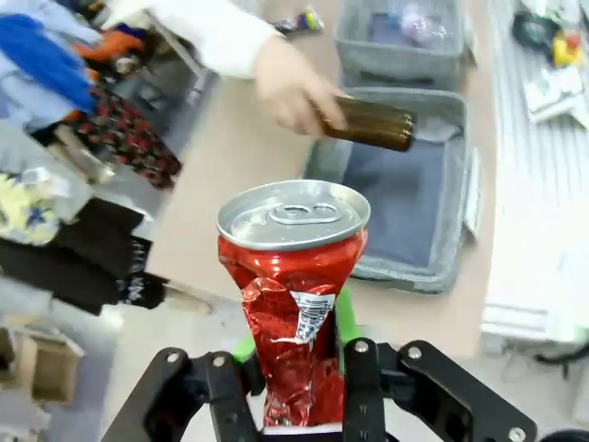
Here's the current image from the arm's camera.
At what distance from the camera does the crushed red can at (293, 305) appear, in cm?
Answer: about 10.8 centimetres
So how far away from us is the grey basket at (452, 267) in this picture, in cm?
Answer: about 35.1 centimetres
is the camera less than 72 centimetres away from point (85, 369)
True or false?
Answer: false
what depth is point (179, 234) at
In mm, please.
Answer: about 624 millimetres
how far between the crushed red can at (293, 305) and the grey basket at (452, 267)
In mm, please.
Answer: about 303 millimetres
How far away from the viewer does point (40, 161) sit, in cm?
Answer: about 71.9 centimetres
